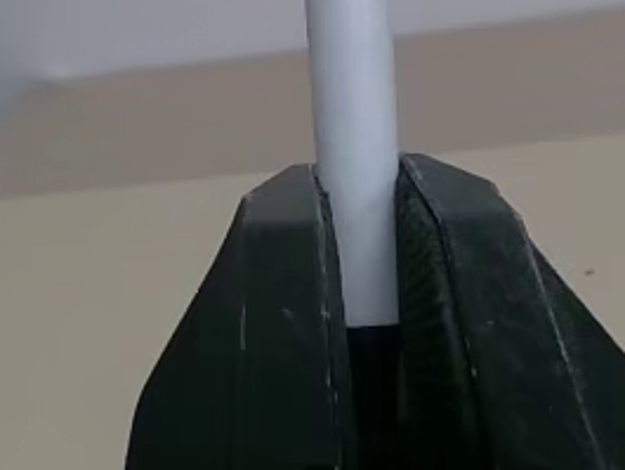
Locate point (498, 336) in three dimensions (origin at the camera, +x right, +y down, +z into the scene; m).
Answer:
(0.013, 0.007, 0.067)

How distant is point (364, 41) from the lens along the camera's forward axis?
0.300 feet

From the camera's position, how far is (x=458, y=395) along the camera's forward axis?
0.06m

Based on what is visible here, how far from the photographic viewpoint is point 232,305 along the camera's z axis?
7.1cm

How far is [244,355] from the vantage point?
67 mm

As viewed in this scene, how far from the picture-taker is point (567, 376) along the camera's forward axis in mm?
65

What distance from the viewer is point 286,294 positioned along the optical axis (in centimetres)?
7.1

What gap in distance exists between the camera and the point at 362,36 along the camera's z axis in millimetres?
91

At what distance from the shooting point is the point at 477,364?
0.212 feet

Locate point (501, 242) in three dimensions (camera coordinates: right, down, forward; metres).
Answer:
(0.015, 0.000, 0.074)

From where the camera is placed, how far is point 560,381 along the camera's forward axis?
0.211ft

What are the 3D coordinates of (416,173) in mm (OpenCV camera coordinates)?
(10, -6, 88)
